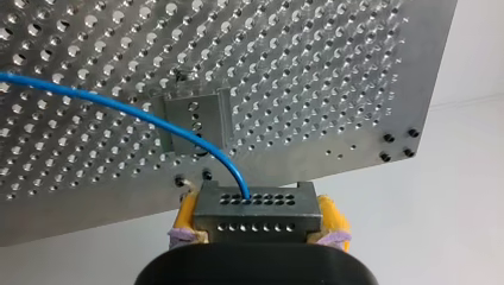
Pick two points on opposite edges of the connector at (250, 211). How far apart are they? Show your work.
Actual size ≈ 4.2 cm
Edges: (194, 211), (320, 212)
Apparent size = sqrt((320 - 194)^2 + (212 - 211)^2) = 126 px
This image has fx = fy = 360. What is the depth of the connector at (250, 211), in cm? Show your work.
Distance = focal length * actual size / apparent size = 360 * 4.2 / 126 = 12.0 cm
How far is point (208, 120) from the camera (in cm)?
20.8
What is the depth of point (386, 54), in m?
0.345
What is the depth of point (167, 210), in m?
0.407
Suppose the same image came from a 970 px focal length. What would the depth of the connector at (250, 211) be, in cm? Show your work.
Distance = focal length * actual size / apparent size = 970 * 4.2 / 126 = 32.3 cm
